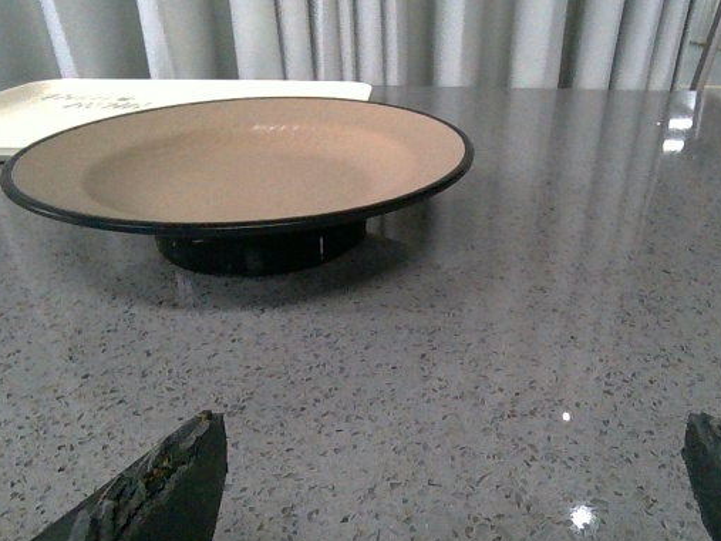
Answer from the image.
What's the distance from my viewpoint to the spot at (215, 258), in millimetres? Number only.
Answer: 270
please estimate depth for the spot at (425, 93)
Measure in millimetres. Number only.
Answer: 650
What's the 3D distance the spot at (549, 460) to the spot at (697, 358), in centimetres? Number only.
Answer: 8.6
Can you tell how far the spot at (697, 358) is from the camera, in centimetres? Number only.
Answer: 20.4
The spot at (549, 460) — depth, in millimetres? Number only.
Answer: 163
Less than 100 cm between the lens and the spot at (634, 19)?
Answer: Yes
